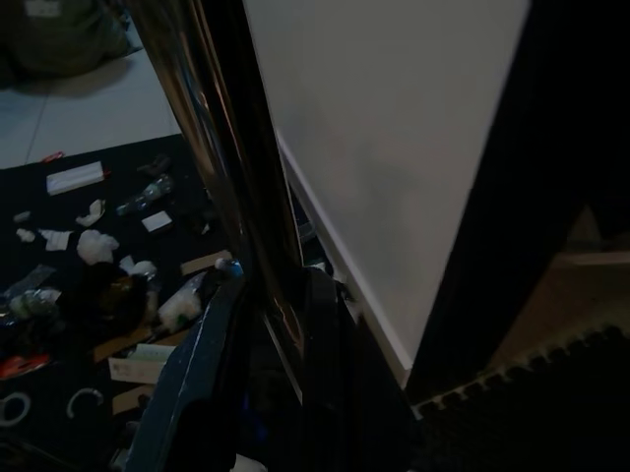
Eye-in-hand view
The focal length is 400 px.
Q1. What distance separates the pole at [235, 177] from the camera? Give it in centimeters. Answer in JSON.
A1. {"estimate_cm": 8.4}

Q2. How big is the depth gap between the spot at [207, 273] and the spot at [488, 93]? Give it in centimeters. Answer in JSON.
A2. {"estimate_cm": 56.3}

Q3. Calculate the distance from the spot at [481, 152] to the pole at [235, 177]. Give it in centimeters. Answer in JSON.
A3. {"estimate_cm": 37.1}

Q4. How far is the spot at [128, 396] from where the picture was taken? Give it in centimeters. Answer in JSON.
A4. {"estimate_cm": 79.6}

Q5. What depth would a depth sensor at the camera report for the spot at [277, 163]? Give it in centimeters. Answer in JSON.
A5. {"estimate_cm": 8.7}

Q6. the depth at the spot at [481, 152]? Give it in centimeters. Answer in JSON.
A6. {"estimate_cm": 39.8}

